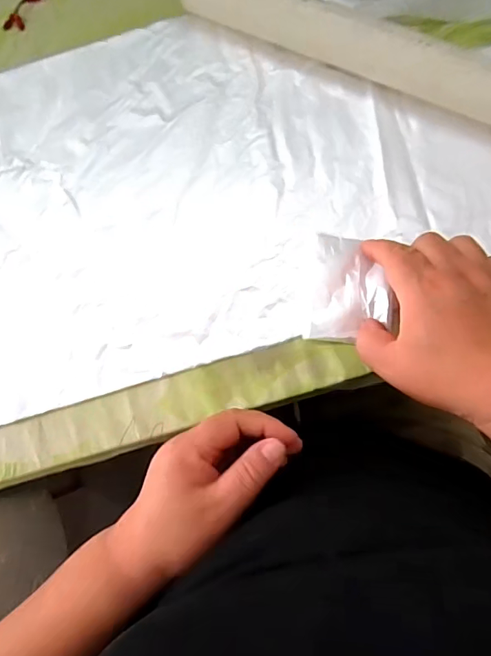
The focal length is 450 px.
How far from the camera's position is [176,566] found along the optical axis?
0.266 m

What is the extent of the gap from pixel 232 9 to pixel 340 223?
201mm

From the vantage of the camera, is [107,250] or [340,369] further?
[107,250]

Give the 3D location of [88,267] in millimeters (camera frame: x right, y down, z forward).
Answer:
(-132, -50, 386)

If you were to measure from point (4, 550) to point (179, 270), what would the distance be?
13.06 inches

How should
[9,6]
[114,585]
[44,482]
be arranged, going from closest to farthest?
[114,585]
[9,6]
[44,482]

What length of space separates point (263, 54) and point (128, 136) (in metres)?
0.136

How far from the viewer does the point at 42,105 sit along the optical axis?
418 mm

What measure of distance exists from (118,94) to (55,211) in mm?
117

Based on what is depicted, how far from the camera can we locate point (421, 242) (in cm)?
31.8

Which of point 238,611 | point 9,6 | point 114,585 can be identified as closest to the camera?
point 238,611

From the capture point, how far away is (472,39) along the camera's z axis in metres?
0.377

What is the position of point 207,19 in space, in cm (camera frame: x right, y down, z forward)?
(-3.3, -26.6, 40.9)

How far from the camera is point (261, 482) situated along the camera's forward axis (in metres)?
0.274

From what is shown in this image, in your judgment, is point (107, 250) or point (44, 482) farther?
point (44, 482)

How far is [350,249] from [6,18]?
385mm

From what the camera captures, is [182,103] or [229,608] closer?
[229,608]

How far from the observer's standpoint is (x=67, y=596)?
10.29 inches

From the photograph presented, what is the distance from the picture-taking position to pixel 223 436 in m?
0.292

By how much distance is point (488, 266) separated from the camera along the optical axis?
0.990ft

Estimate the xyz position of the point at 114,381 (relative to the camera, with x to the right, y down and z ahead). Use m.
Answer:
(-0.107, 0.044, 0.366)

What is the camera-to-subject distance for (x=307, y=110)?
38.9 centimetres

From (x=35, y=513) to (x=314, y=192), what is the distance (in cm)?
46.2
